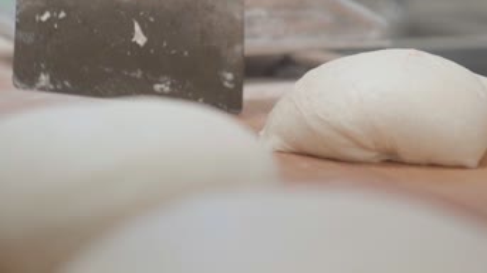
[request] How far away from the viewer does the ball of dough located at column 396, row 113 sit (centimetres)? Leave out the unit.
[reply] 101.5
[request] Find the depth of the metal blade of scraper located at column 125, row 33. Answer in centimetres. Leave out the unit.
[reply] 113.1
